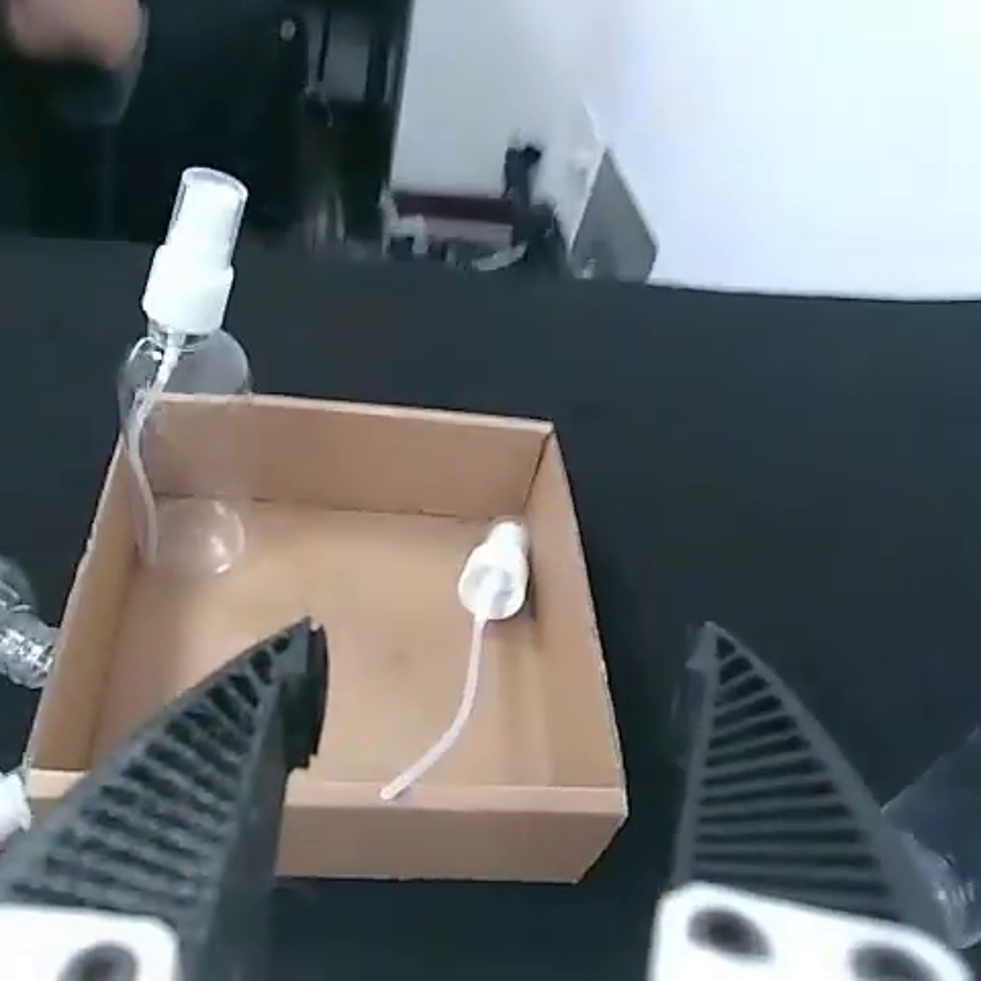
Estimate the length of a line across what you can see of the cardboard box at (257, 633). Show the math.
Physical size ≈ 15.3 cm
Edges: (64, 621), (602, 657)
Size in pixels = √((602 - 64)² + (657 - 621)²) = 539 px
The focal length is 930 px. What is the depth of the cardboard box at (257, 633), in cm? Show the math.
Distance from the camera = focal length × physical size / size in pixels = 930 × 15.3 / 539 = 26.4 cm
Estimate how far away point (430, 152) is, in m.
1.388
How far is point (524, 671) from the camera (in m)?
0.311
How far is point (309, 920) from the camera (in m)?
0.258
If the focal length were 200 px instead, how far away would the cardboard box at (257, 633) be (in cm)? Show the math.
Distance from the camera = focal length × physical size / size in pixels = 200 × 15.3 / 539 = 5.7 cm
